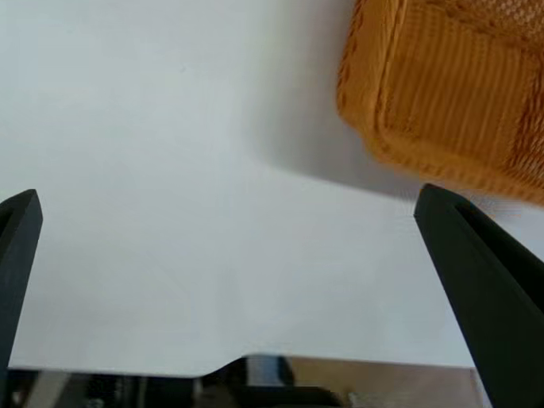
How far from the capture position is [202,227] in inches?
16.67

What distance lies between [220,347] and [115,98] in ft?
0.744

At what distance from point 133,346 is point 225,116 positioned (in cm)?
20.3

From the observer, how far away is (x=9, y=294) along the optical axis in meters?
0.092

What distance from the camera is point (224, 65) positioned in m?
0.421

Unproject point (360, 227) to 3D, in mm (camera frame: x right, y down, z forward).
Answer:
(82, 23, 512)

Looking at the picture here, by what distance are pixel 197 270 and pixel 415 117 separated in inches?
10.20

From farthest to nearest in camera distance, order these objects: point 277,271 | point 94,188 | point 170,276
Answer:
point 277,271 > point 170,276 > point 94,188

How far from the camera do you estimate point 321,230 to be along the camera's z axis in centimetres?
48.8

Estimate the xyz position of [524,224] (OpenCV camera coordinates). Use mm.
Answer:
(285, 24, 631)

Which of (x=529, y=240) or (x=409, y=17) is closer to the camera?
(x=409, y=17)

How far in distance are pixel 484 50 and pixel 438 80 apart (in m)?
0.067

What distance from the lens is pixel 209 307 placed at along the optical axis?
432 mm

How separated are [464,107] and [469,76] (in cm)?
3.1

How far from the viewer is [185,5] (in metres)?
0.399

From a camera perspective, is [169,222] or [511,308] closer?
[511,308]

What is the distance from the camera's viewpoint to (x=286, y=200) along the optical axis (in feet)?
1.525

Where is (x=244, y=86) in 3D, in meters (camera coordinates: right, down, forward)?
(-0.024, -0.098, 0.433)

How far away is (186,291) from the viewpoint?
1.378 feet

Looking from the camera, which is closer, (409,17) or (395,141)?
(395,141)

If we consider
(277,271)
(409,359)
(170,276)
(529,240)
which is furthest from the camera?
(529,240)

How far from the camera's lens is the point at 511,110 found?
1.906 ft

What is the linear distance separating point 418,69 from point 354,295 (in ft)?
0.737
